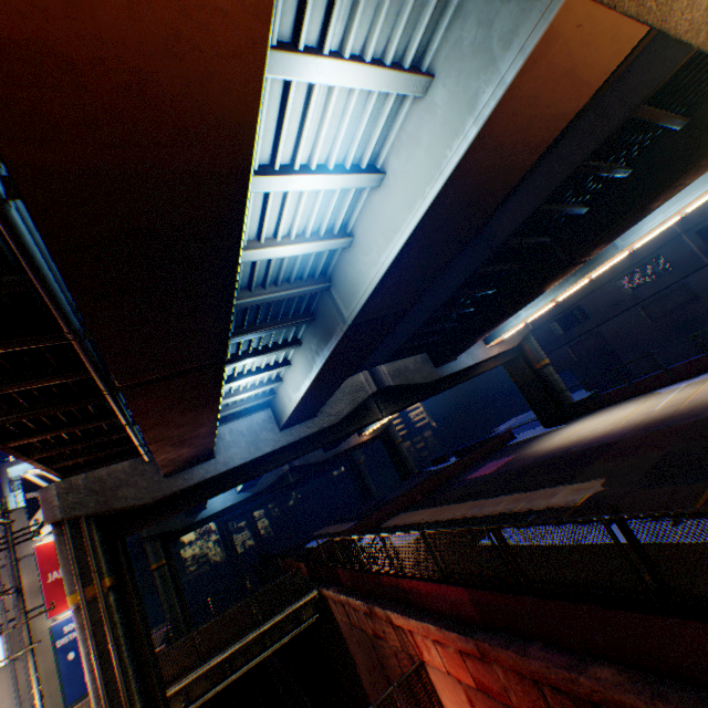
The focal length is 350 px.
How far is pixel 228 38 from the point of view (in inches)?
111

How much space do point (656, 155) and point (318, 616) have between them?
26.5m

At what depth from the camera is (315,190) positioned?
6973 mm

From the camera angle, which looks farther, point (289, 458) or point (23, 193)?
point (289, 458)

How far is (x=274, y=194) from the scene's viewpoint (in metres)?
6.57

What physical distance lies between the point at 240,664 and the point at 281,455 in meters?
9.95

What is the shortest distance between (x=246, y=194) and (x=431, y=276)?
6020 mm

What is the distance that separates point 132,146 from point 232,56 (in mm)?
1192

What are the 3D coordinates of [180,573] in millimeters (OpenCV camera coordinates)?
(-32034, 40630, 65500)

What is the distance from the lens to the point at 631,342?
32281mm

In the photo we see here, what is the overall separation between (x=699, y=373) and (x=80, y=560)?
32.2 metres

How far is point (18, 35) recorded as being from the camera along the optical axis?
2.31m

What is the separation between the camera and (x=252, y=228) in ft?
23.3

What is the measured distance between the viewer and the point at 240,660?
17.3m

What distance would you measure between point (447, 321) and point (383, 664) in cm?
1629

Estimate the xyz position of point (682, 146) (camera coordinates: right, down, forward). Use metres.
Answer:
(10.52, -6.65, 11.35)

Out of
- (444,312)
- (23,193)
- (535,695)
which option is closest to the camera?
(23,193)

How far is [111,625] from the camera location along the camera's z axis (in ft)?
42.8

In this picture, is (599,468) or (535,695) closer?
(535,695)

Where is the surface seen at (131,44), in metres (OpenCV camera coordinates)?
(-1.64, -2.27, 2.60)

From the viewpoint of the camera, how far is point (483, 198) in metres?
6.95

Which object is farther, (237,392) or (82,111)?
(237,392)

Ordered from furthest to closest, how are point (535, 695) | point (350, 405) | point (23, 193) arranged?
point (350, 405) → point (535, 695) → point (23, 193)
